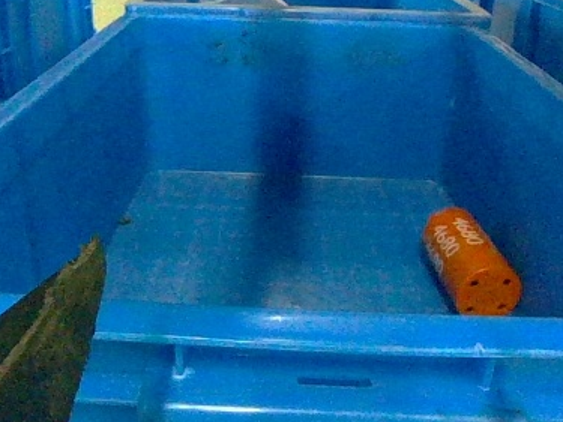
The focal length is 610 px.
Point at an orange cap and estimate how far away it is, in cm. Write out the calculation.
Position in the image: (484, 287)
Endpoints: (441, 280), (495, 249)
Apparent size = sqrt((495 - 441)**2 + (280 - 249)**2) = 62 px
Actual size ~ 4.3 cm
Distance from the camera = focal length * actual size / apparent size = 610 * 4.3 / 62 = 42.3 cm
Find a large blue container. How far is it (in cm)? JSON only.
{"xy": [257, 159], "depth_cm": 59.3}
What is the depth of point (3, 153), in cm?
28.6
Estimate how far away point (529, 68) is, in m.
0.418
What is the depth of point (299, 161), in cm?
59.4
